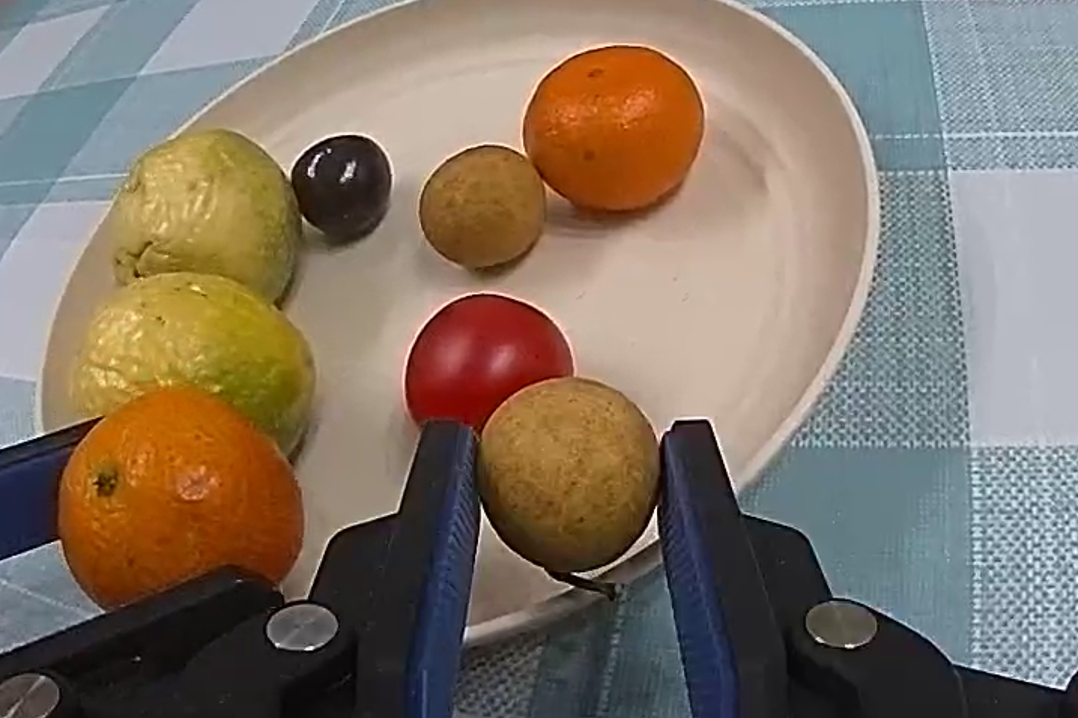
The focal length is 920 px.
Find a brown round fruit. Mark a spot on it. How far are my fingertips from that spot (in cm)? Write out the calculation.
Where the fingertips would meet: pixel (571, 482), depth: about 12.9 cm
Brown round fruit: pixel (483, 202), depth: about 19.9 cm
Forward = object depth - fingertip depth = 19.9 - 12.9 = 7.0 cm
Right of the fingertips: about -1.8 cm
Down from the fingertips: about -4.2 cm
Straight-line distance = sqrt(forward^2 + right^2 + down^2) = sqrt(7.0^2 + (-1.8)^2 + (-4.2)^2) = 8.4 cm
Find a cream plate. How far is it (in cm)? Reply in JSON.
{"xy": [716, 304], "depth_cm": 18.9}
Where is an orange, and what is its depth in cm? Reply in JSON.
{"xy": [173, 487], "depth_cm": 12.9}
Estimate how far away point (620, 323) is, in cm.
19.3
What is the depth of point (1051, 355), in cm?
16.2
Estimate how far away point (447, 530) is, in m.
0.10
